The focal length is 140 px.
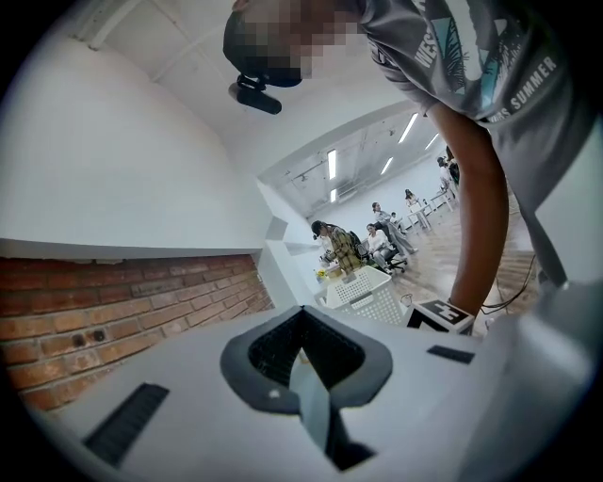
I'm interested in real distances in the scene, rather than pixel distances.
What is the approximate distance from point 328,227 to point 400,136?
153.67 inches

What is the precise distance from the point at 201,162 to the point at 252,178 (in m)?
0.486

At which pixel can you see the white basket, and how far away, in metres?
(363, 287), 0.758 metres

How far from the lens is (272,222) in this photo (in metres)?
1.224

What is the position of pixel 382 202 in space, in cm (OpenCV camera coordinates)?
(271.2, -129.3, 443.9)

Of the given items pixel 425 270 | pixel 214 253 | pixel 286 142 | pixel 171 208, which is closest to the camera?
pixel 171 208

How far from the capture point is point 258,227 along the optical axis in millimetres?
1213

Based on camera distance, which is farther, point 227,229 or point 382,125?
point 382,125

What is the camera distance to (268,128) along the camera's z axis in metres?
1.366

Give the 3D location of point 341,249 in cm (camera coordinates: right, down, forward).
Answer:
(53.9, 11.9, 194.2)

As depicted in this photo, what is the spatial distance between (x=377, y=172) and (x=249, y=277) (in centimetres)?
531.0

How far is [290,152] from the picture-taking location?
1303mm

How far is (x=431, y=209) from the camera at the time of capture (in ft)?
12.842

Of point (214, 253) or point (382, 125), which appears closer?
point (214, 253)

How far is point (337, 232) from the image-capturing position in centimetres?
197.0

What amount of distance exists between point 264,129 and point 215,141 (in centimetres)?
59.2

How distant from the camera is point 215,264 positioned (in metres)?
0.791

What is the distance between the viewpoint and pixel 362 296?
0.440m
